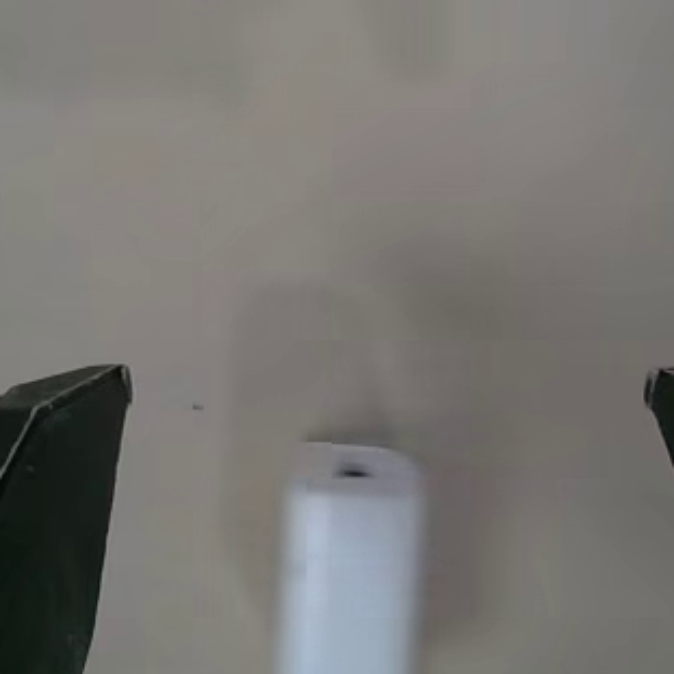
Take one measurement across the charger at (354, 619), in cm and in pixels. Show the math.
Actual size ≈ 2.4 cm
Edges: (278, 614), (416, 624)
Apparent size = √((416 − 278)² + (624 − 614)²) = 138 px
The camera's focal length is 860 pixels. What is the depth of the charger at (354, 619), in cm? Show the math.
Depth = focal length × actual size / apparent size = 860 × 2.4 / 138 = 15.0 cm
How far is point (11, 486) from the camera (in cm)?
6.8
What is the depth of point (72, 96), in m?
0.173
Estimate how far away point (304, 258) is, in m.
0.177
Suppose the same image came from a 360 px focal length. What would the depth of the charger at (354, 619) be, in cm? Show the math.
Depth = focal length × actual size / apparent size = 360 × 2.4 / 138 = 6.3 cm
